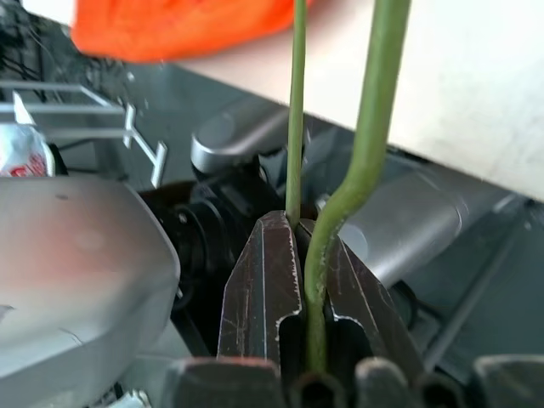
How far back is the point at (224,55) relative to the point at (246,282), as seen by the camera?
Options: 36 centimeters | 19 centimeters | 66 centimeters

19 centimeters

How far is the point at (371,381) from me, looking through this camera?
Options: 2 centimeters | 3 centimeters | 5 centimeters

5 centimeters

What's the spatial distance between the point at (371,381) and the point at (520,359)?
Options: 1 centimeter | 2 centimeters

2 centimeters

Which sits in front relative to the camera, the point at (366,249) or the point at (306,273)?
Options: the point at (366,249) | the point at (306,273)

the point at (306,273)

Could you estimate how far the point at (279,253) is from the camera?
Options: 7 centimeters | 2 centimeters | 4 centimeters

7 centimeters

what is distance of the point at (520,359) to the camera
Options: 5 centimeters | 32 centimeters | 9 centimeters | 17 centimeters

5 centimeters

